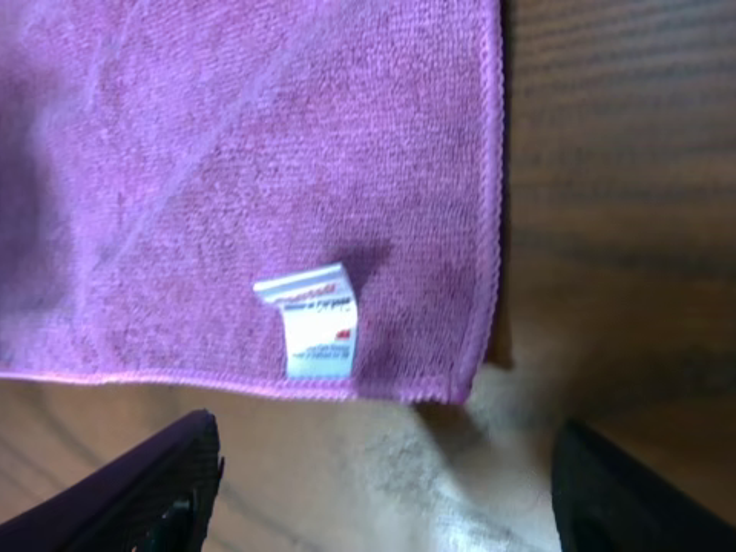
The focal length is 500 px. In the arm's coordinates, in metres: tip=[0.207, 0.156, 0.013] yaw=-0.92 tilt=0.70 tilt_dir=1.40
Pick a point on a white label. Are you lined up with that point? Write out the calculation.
White label: at (308, 321)
Where the gripper would land, going straight down: (438, 429)
Error right in the picture ≈ -0.034 m
Error up in the picture ≈ 0.025 m
Picture right, in the arm's axes = (cos(yaw), sin(yaw)) = (cos(-0.92), sin(-0.92)) = (0.606, -0.796)
Picture up, in the arm's axes = (-sin(yaw), cos(yaw)) = (0.796, 0.606)
Move = error right × picture right + error up × picture up = -0.034 × (0.606, -0.796) + 0.025 × (0.796, 0.606) = (-0.001, 0.042) m
Target = tip + move = (0.207, 0.156) + (-0.001, 0.042) = (0.206, 0.198) m
Length of the move = √((-0.001)² + 0.042²) = 0.042 m
Lined up (within 0.02 m)? 0.042 ≥ 0.02, so no
